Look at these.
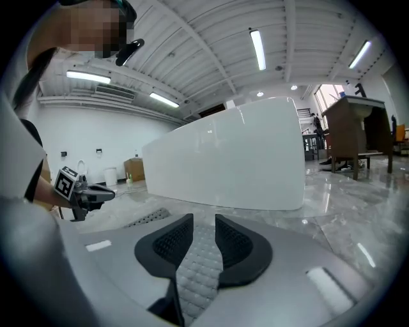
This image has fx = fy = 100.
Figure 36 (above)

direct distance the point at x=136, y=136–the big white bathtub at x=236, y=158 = 3.84 m
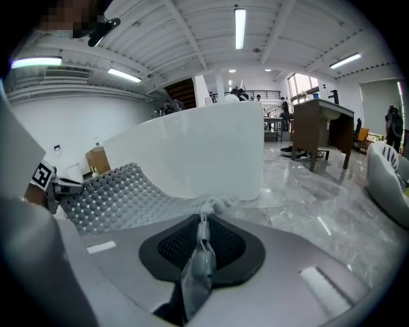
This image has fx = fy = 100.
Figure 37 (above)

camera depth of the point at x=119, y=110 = 2.65 m
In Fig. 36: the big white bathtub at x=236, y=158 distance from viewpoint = 0.47 m
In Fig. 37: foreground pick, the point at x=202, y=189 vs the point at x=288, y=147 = the point at x=202, y=189
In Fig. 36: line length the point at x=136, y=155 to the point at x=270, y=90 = 4.92 m
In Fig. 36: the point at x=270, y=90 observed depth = 2.45 m
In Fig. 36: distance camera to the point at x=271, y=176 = 0.39 m
